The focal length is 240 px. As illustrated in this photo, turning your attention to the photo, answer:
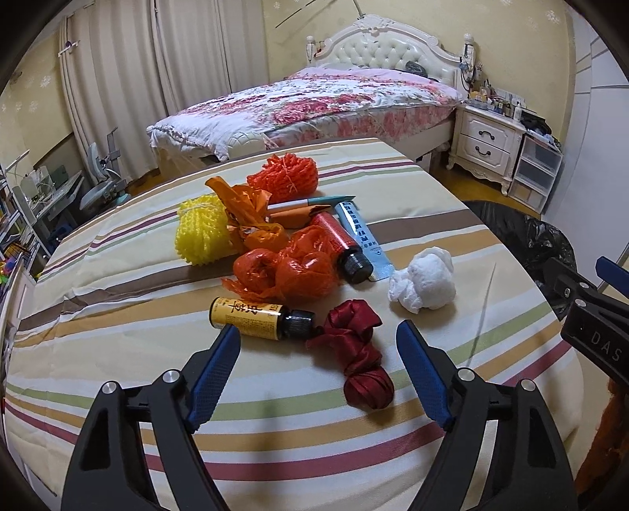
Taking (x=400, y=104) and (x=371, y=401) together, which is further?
(x=400, y=104)

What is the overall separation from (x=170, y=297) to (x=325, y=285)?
14.5 cm

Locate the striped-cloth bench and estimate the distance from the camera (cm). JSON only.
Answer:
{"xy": [118, 283], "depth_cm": 20.8}

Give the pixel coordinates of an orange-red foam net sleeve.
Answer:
(283, 177)

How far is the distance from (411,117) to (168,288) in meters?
1.213

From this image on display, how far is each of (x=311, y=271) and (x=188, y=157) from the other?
0.883 meters

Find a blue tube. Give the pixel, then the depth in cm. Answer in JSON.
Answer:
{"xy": [360, 232], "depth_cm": 20.8}

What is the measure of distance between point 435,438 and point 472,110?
186.3 cm

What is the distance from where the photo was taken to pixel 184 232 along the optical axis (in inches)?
7.15

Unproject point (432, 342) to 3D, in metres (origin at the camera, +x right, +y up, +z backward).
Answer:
(0.077, -0.052, -0.143)

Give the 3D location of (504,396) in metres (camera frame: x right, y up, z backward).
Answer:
(0.067, -0.047, -0.057)

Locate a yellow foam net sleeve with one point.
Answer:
[203,234]

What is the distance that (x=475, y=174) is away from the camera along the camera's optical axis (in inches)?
57.58

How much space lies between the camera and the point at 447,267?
152 millimetres

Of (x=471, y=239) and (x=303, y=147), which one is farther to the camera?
(x=303, y=147)

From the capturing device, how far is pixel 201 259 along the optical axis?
0.198m

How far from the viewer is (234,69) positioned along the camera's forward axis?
207.3cm

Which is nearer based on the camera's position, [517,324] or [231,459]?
[231,459]

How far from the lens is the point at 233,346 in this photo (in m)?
0.103

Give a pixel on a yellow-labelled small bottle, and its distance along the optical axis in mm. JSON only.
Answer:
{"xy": [252, 317], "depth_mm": 148}

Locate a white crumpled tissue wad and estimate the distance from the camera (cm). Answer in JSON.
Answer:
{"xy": [425, 285], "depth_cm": 14.2}

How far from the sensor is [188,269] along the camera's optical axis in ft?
0.697

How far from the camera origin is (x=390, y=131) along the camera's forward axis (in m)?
0.903
